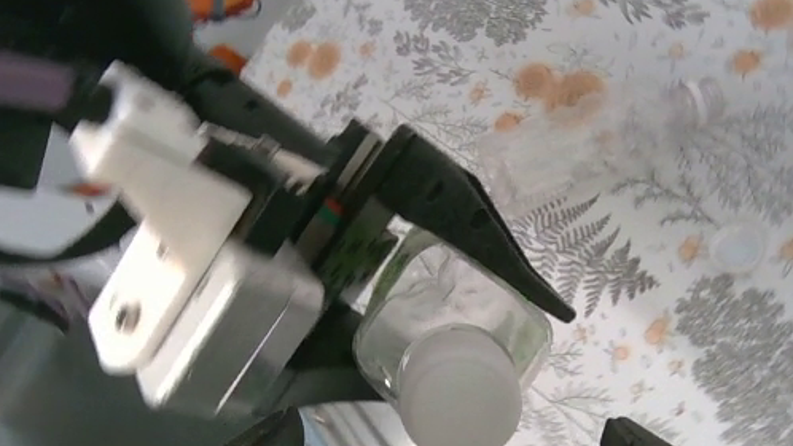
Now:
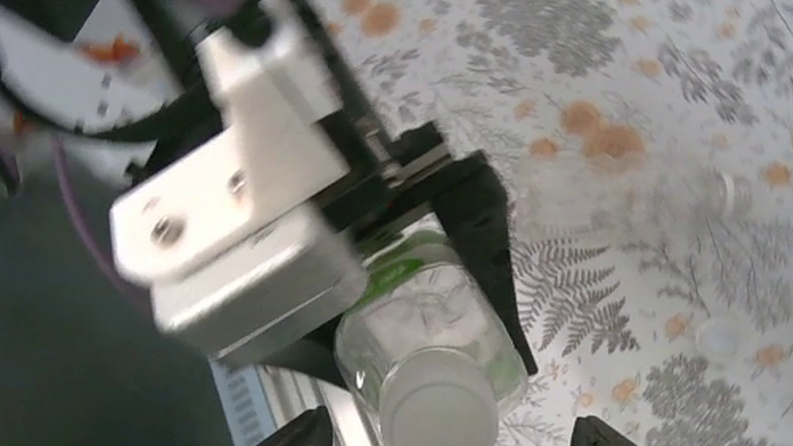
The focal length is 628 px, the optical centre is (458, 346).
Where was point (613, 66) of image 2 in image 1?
[549, 17]
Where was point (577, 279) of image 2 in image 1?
[577, 237]
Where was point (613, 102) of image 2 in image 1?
[560, 53]
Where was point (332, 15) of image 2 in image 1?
[280, 73]
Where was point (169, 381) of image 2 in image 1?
out of view
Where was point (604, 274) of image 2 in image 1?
[602, 224]
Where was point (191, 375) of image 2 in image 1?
out of view
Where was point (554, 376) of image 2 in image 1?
[584, 340]
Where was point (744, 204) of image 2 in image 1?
[718, 104]
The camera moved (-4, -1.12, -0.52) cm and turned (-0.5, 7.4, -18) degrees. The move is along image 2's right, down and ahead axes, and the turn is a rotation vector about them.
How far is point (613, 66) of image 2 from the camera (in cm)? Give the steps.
Match in image 1: (549, 17)
Lens distortion: small
Corrected for the turn = (549, 17) rotated by (0.5, -7.4, 18) degrees = (565, 48)
Parallax in x = 565 - 613 = -48 px
Pixels from centre = 565 - 458 = 107 px
Depth = (focal length * move right - pixels from centre * move ahead) / parallax = (628 * (-4) - 107 * (-0.52)) / (-48) = (-2512 - (-55.64)) / (-48) = -2456.36 / (-48) = 51.2 cm
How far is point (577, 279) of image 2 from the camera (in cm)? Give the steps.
Match in image 1: (577, 237)
Lens distortion: small
Corrected for the turn = (577, 237) rotated by (0.5, -7.4, 18) degrees = (524, 262)
Parallax in x = 524 - 577 = -53 px
Pixels from centre = 524 - 458 = 66 px
Depth = (focal length * move right - pixels from centre * move ahead) / parallax = (628 * (-4) - 66 * (-0.52)) / (-53) = (-2512 - (-34.32)) / (-53) = -2477.68 / (-53) = 46.7 cm
